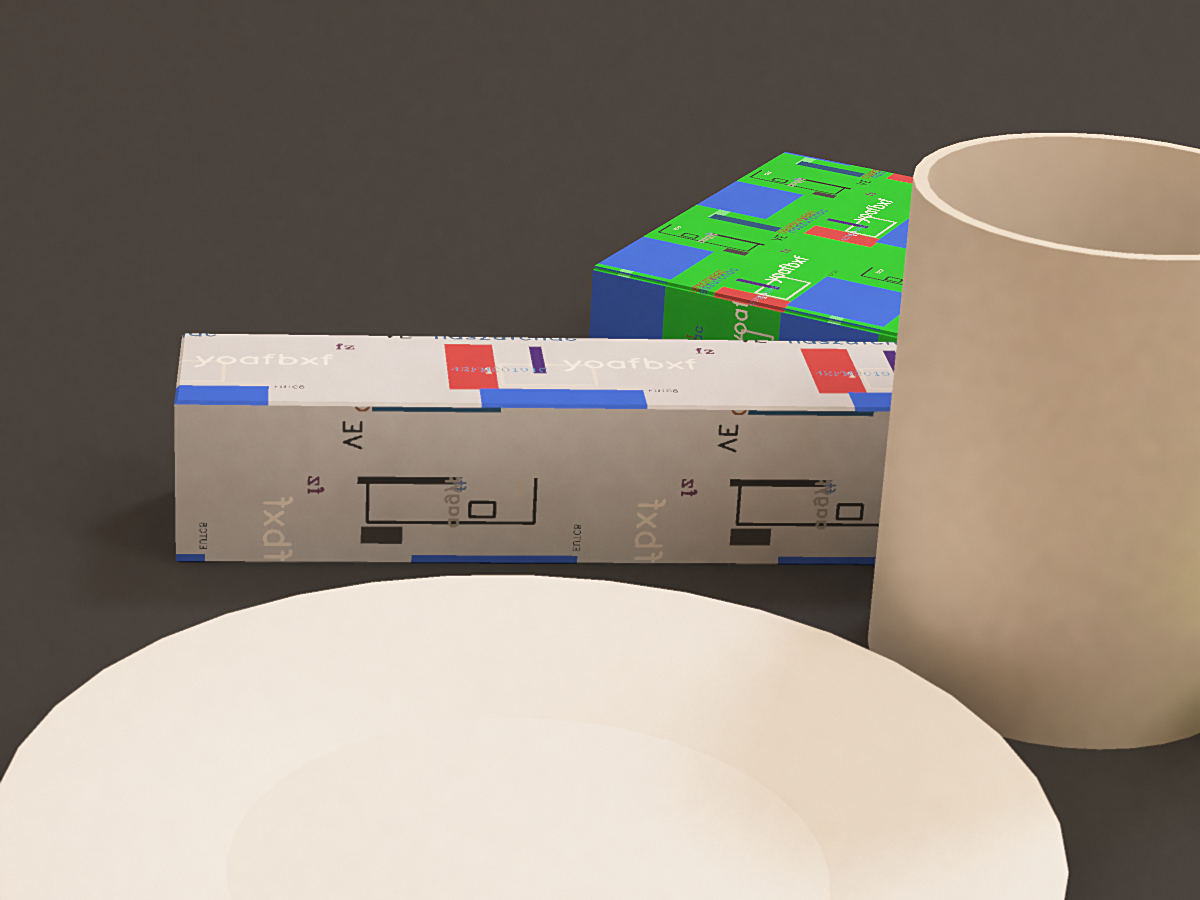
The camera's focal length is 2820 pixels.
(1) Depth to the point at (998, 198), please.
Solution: 642 millimetres.
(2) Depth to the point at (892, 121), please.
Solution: 1040 millimetres.
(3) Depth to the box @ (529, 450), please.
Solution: 667 millimetres.
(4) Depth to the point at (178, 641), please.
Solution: 599 millimetres.
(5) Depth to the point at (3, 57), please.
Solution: 1059 millimetres.
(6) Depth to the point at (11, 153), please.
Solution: 953 millimetres.
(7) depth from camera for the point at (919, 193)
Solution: 598 millimetres.
